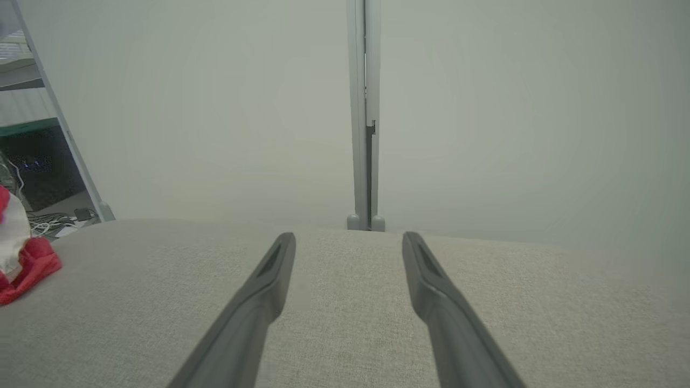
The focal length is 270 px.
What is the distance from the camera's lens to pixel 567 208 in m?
0.632

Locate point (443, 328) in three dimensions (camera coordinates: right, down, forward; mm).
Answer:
(26, 30, 70)

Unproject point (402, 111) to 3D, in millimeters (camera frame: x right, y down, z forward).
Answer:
(140, -247, 630)

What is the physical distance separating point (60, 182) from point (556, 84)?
8.456ft

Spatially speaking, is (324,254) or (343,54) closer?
(324,254)

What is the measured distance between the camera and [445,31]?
54.2 cm

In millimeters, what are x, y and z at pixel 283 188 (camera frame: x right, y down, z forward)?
(-182, -79, 799)

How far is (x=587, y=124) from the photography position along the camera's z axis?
548 millimetres

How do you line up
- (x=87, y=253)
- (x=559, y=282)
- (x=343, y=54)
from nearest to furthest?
(x=559, y=282)
(x=87, y=253)
(x=343, y=54)

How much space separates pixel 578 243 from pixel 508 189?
23.7 cm

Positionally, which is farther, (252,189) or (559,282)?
(252,189)

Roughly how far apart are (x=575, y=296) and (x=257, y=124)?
749mm

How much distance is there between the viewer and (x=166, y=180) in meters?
0.887

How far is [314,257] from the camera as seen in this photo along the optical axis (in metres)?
0.371

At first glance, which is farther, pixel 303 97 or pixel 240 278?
pixel 303 97

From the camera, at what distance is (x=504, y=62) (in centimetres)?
54.0

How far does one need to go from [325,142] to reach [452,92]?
1.067ft

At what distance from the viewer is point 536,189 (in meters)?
0.632

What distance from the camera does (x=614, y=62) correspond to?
491 mm

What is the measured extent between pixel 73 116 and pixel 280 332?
1.140 meters

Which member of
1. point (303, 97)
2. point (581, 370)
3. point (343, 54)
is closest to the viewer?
point (581, 370)

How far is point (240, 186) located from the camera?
83.2cm

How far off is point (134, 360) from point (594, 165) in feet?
2.841
